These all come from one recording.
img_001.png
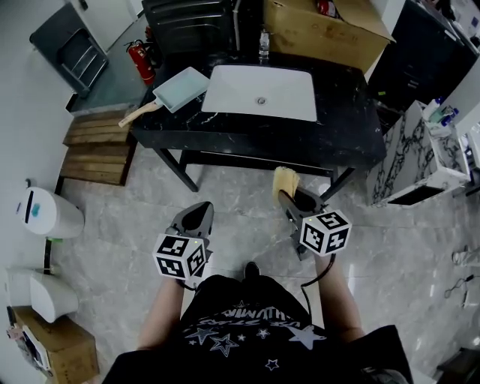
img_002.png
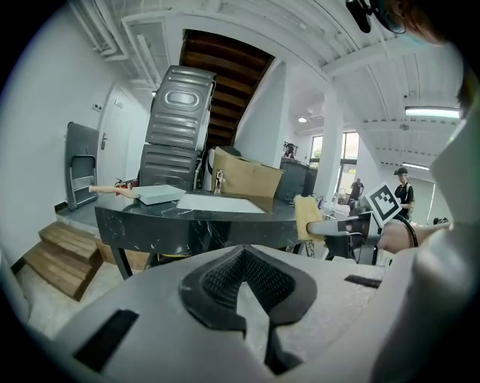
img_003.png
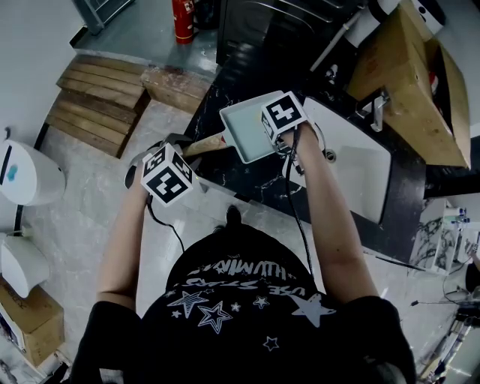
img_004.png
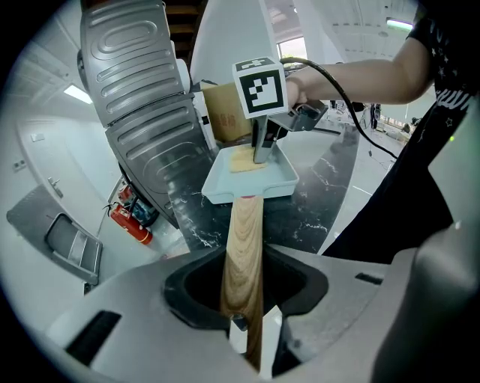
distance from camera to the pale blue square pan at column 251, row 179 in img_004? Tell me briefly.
Roughly 244mm.

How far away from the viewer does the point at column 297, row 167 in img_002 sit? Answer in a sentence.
It's about 1477mm away.

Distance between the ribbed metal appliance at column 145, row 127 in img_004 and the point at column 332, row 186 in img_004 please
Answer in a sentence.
They're about 785mm apart.

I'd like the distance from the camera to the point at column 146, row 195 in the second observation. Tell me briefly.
Around 346mm.

